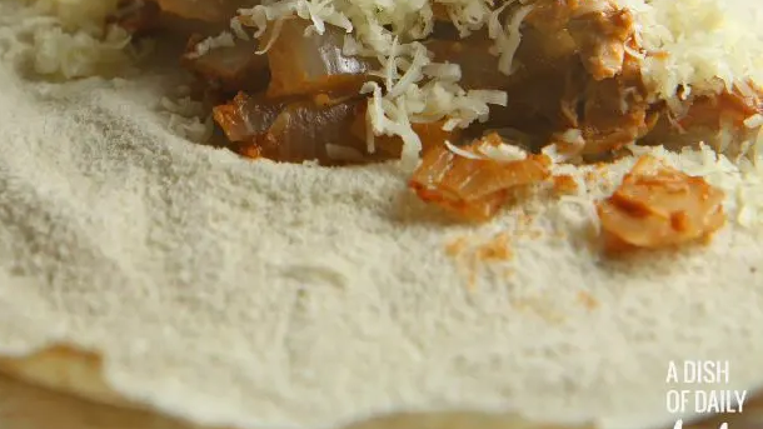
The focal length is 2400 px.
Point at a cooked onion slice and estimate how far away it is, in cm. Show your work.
Pixel: (292, 126)
Edges: (215, 121), (363, 128)
Size in the image = √((363 − 215)² + (128 − 121)²) = 148 px
Actual size ≈ 3.0 cm
Distance = focal length × actual size / size in the image = 2400 × 3.0 / 148 = 48.6 cm
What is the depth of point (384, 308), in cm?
44.5
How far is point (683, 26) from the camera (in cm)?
49.6
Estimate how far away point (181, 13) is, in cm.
51.2
